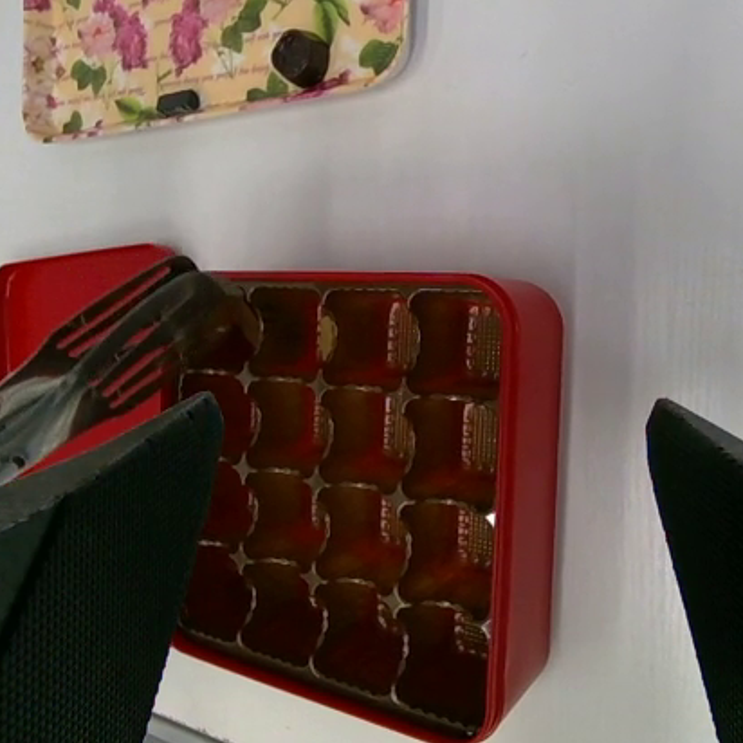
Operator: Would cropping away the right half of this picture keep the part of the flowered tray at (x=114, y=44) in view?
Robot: yes
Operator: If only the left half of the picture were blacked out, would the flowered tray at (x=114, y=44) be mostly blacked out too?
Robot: yes
